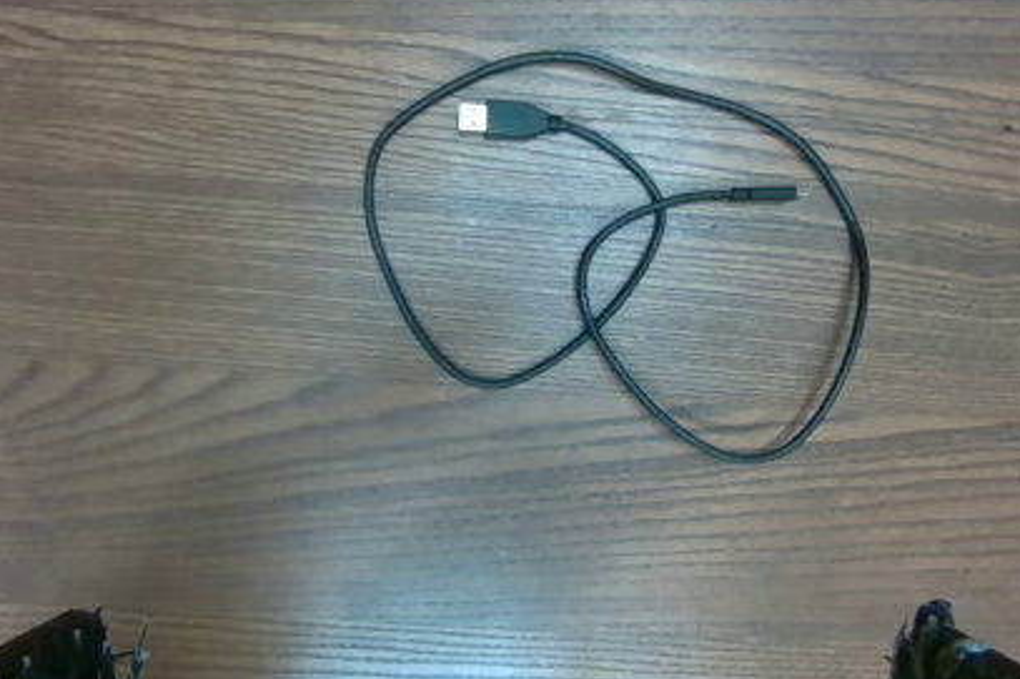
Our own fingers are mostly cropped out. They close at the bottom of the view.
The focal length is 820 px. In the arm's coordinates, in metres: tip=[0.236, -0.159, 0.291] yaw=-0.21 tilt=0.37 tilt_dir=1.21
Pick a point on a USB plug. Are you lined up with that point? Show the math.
USB plug: pixel (510, 121)
Where the gripper would land: (475, 390)
Error right in the picture ~ 0.014 m
Error up in the picture ~ 0.125 m
Picture right, in the arm's axes = (cos(yaw), sin(yaw)) = (cos(-0.21), sin(-0.21)) = (0.978, -0.208)
Picture up, in the arm's axes = (-sin(yaw), cos(yaw)) = (0.208, 0.978)
Move = error right * picture right + error up * picture up = 0.014 * (0.978, -0.208) + 0.125 * (0.208, 0.978) = (0.040, 0.119) m
New position = tip + move = (0.236, -0.159) + (0.040, 0.119) = (0.276, -0.040) m
Distance to move = sqrt(0.040**2 + 0.119**2) = 0.126 m
Lined up (within 0.02 m)? 0.126 >= 0.02, so no
